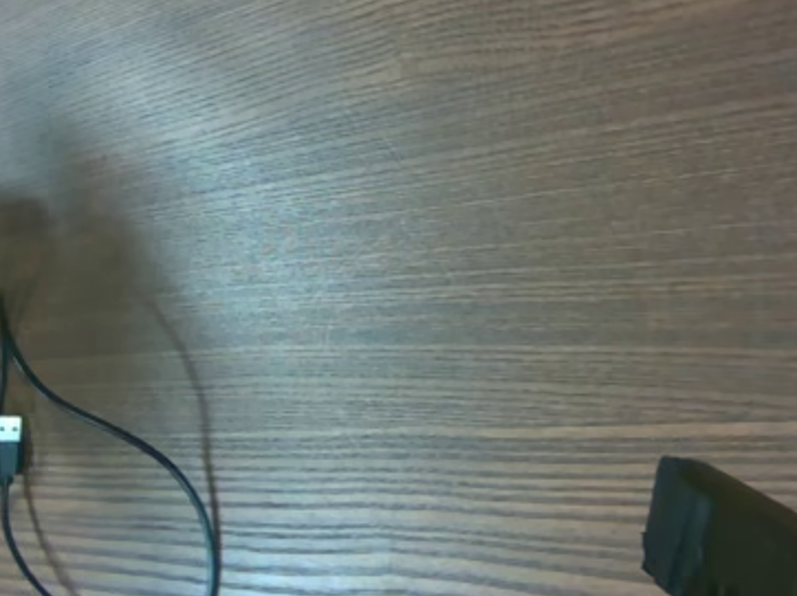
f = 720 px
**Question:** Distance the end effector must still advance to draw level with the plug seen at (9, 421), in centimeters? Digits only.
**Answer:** 21.5

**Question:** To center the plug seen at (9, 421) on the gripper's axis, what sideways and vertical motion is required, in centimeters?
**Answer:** 16.0 to the left, then 16.6 down

